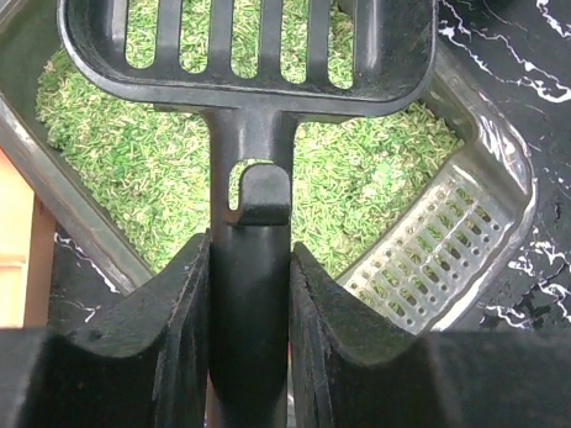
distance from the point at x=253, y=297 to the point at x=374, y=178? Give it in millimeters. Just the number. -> 233
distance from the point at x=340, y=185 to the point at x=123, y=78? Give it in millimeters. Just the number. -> 251
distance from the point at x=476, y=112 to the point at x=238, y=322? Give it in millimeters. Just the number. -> 235
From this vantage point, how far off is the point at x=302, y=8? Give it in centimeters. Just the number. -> 33.8
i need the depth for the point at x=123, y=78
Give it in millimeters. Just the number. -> 124
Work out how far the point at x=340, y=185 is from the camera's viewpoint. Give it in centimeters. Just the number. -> 36.1
